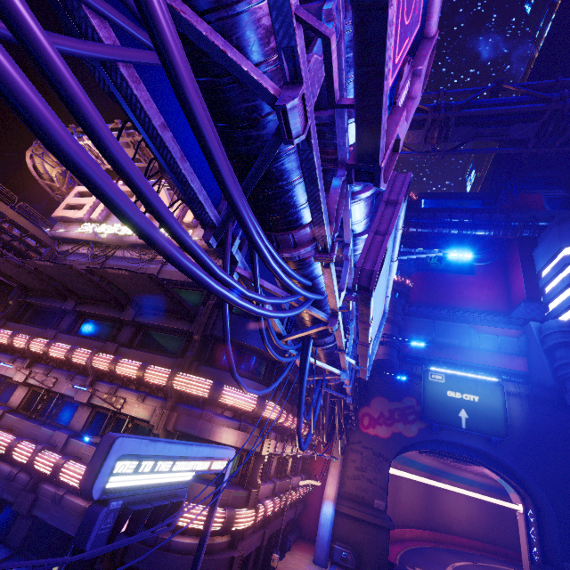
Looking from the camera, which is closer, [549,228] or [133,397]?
[133,397]

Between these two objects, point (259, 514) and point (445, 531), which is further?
point (445, 531)

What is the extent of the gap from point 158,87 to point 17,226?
105ft

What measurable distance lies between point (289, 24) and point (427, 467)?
201 feet

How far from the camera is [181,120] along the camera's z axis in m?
4.69

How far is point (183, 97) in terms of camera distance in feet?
5.97

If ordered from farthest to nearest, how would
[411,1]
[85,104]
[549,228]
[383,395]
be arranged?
[549,228], [383,395], [411,1], [85,104]

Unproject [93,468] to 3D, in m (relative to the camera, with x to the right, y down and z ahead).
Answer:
(-2.95, 2.84, 4.39)

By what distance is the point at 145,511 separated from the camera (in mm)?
5223

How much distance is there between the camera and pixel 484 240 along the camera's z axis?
5016 centimetres

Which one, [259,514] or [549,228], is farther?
[549,228]

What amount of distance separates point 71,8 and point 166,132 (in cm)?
128

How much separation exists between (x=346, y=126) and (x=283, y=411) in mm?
15249

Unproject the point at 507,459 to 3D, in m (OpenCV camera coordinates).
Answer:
(20.66, 16.19, 26.50)

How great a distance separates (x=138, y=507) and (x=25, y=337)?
1767 cm

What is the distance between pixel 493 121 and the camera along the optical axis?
575 inches

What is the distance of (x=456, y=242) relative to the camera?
156 feet

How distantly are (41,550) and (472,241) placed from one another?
2408 inches

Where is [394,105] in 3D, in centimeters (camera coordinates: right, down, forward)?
(133, -217, 345)

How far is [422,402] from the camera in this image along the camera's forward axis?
2972cm

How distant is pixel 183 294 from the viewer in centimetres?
1805

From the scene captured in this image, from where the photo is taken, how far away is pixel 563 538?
23.2 metres

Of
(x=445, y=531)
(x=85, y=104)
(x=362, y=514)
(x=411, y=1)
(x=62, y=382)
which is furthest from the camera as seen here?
(x=445, y=531)
